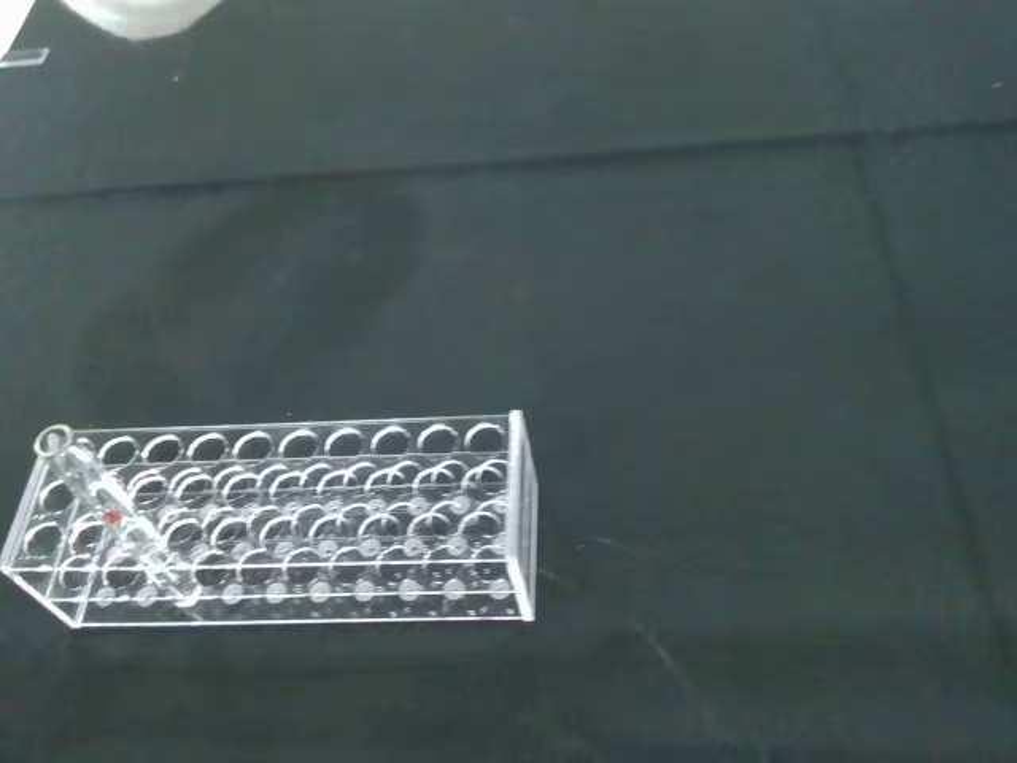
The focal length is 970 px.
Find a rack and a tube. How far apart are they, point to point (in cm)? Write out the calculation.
Rack: at (351, 533), depth ≈ 53.4 cm
Tube: at (110, 515), depth ≈ 45.9 cm
Gap in the image plane ≈ 10.2 cm
Depth gap = 53.4 - 45.9 = 7.5 cm
Distance = √(gap in the image plane² + depth gap²) = √(10.2² + 7.5²) = 12.7 cm
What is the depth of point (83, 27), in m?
0.880
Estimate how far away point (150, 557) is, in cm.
49.7
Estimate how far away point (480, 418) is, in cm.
55.7
